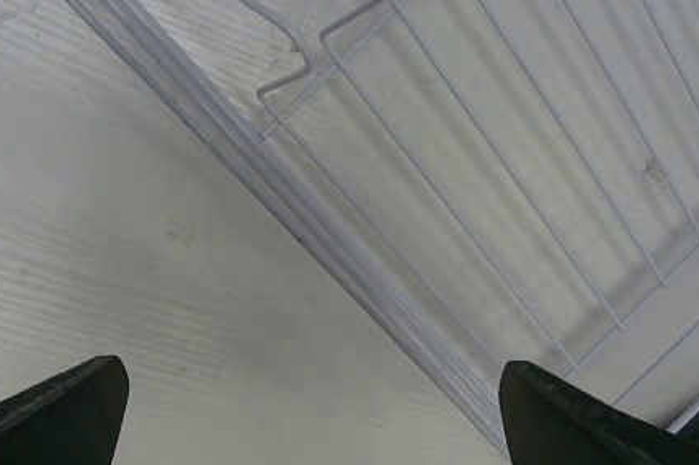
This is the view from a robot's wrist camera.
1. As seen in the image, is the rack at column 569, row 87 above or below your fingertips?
above
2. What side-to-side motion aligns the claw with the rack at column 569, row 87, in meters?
right by 0.112
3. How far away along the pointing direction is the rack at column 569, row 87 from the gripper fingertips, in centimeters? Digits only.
18.1
